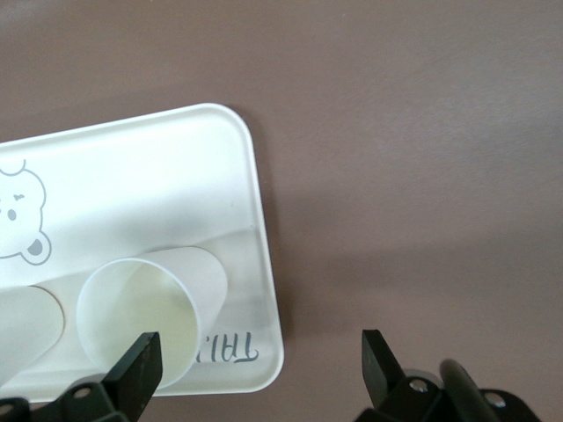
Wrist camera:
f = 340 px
How far must the fingertips go to be at the cup at pixel (169,292)? Tell me briefly.
Estimated at 5.4 in.
